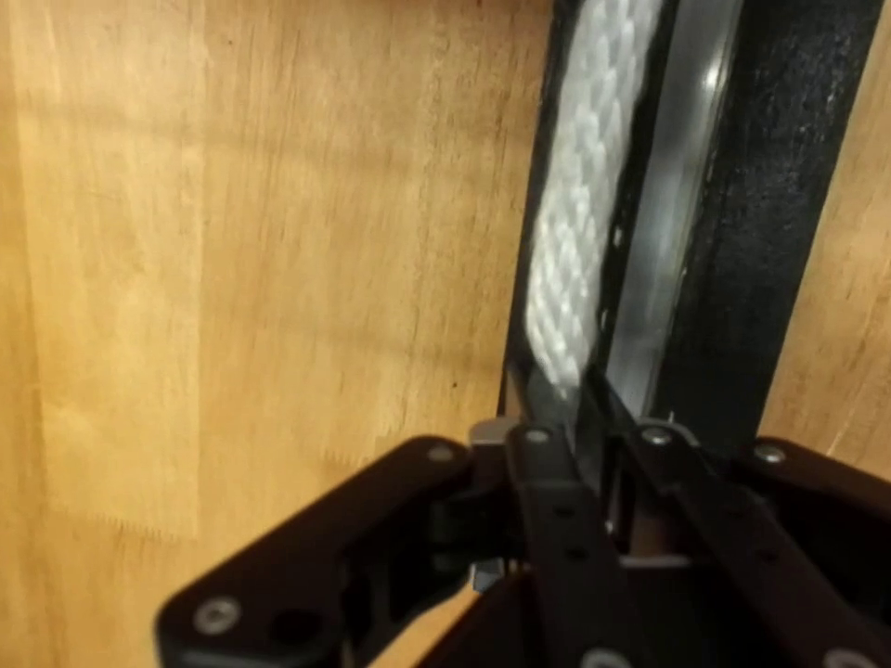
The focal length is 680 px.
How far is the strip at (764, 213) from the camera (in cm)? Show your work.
Physical size ≈ 2.6 cm
Opposite edges: (703, 196), (816, 228)
Size in pixels = sqrt((816 - 703)^2 + (228 - 196)^2) = 117 px
Distance from the camera = focal length * physical size / size in pixels = 680 * 2.6 / 117 = 15.1 cm
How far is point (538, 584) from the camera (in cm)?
8.1
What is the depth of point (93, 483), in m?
0.310
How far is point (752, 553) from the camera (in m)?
0.089
